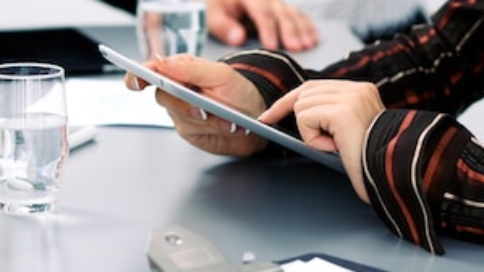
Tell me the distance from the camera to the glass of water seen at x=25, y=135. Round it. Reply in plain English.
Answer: 1.6 m, roughly.
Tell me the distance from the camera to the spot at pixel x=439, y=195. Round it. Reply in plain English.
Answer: 1.6 m, roughly.
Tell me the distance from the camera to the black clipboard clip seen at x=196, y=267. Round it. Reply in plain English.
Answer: 1.5 m, roughly.
